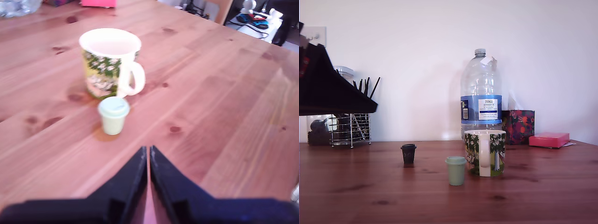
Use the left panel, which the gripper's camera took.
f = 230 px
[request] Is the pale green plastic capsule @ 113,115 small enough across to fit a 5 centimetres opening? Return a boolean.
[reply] True
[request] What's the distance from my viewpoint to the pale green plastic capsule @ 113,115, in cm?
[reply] Approx. 27.0 centimetres
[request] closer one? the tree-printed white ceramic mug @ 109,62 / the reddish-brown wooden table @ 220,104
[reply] The tree-printed white ceramic mug
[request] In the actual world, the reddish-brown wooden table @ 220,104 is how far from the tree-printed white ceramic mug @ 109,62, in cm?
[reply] Approx. 18.9 centimetres
